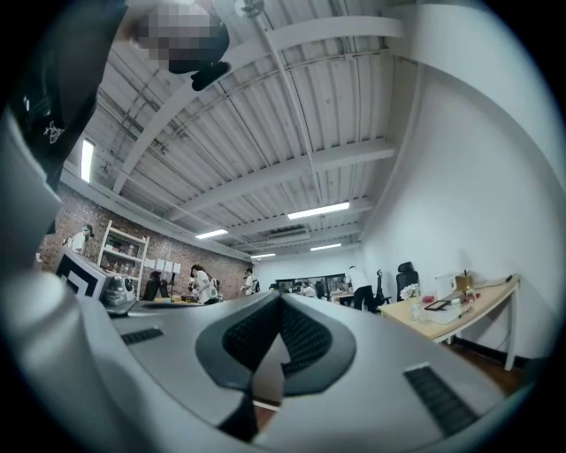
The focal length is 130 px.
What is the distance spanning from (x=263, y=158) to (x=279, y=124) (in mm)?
632

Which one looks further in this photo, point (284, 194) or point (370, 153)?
point (284, 194)

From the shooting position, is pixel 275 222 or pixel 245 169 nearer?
pixel 245 169

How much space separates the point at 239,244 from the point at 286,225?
2584 mm

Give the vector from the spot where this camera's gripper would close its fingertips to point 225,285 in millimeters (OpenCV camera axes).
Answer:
(-2480, 2514, 5098)

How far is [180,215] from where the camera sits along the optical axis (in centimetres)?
294.3

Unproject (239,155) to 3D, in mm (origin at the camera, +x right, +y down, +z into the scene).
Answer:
(-743, -1173, 2016)

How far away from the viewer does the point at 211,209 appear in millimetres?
3407

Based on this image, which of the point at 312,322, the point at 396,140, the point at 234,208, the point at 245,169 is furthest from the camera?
the point at 234,208

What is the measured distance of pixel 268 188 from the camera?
2807 mm

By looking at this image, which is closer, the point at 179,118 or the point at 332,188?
the point at 179,118

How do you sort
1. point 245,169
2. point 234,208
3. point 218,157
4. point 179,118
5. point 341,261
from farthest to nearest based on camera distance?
point 341,261 > point 234,208 > point 245,169 > point 218,157 > point 179,118

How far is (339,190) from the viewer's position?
9.805ft

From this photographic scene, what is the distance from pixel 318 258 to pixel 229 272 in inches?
154.74

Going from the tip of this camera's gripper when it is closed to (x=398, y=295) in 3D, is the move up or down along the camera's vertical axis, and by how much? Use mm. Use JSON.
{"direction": "down", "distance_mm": 1240}

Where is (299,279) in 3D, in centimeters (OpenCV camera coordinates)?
(61.5, 212.8, 507.8)

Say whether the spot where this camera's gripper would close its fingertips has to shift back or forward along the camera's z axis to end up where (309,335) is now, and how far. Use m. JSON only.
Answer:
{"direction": "back", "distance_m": 0.036}

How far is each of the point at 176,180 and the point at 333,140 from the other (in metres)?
3.12

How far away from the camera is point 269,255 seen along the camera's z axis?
5.29 meters

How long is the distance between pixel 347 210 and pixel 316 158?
1.97 metres

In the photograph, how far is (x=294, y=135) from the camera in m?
1.76

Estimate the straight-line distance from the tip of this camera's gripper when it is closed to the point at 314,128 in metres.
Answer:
2.19

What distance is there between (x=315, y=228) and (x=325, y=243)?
0.82 metres

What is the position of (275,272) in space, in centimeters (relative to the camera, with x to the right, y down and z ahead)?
(-34.4, 190.6, 530.4)

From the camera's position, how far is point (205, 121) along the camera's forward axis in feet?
4.63

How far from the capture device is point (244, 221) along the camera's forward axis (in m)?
4.19

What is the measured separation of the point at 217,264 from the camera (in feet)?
16.68
